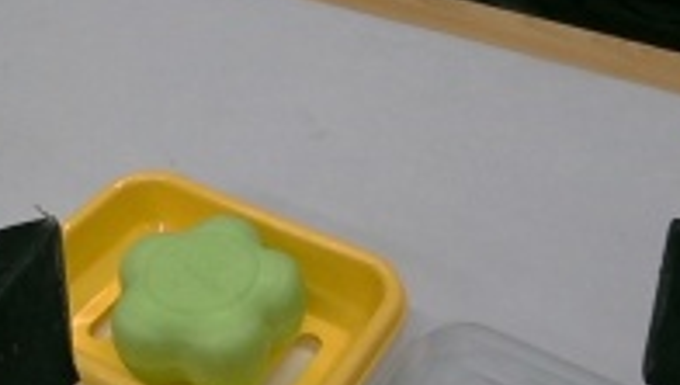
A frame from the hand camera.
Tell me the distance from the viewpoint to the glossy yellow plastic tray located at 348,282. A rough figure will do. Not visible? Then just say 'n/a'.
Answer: 27cm.
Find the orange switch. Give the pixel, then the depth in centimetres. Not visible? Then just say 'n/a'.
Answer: n/a
